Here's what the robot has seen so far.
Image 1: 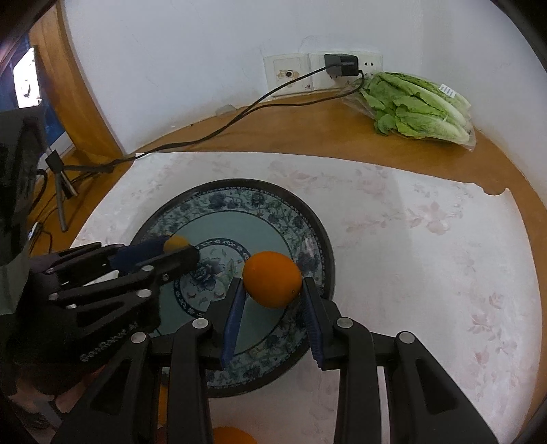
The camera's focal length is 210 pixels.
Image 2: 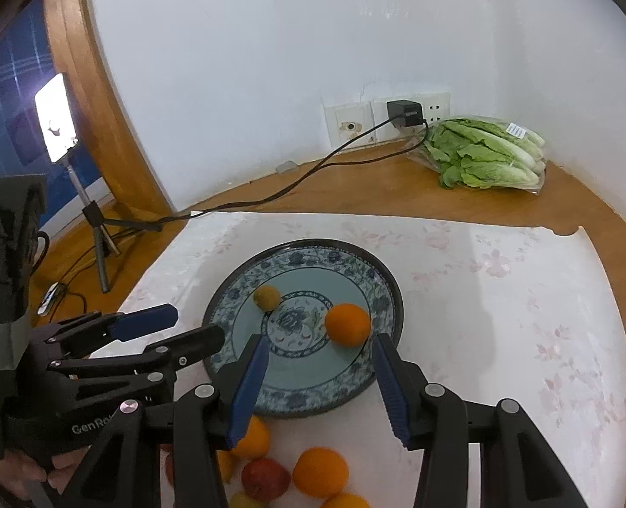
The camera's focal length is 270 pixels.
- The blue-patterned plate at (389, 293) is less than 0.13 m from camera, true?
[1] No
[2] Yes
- 1
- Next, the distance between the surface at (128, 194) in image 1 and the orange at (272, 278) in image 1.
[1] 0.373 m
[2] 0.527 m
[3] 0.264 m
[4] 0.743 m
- 3
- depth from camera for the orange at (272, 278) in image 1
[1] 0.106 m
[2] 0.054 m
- 1
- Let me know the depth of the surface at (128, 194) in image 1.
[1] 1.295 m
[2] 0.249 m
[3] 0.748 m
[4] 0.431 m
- 2
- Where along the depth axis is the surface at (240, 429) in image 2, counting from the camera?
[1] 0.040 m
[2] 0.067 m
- 2
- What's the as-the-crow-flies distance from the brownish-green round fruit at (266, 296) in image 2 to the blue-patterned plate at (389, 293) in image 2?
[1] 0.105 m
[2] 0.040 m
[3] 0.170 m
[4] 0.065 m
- 1
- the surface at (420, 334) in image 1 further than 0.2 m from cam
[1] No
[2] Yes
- 1
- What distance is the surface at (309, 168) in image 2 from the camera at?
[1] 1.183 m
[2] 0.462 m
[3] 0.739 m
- 2
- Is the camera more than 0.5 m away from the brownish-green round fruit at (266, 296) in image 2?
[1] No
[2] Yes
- 1
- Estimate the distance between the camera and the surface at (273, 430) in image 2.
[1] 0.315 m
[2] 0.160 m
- 2
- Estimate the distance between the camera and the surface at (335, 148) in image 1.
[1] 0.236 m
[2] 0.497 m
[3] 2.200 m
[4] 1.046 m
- 1
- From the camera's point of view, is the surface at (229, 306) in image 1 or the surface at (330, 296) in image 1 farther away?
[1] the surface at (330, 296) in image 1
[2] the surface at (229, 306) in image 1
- 1
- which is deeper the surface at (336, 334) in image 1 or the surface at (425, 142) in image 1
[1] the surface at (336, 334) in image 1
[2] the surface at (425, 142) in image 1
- 2
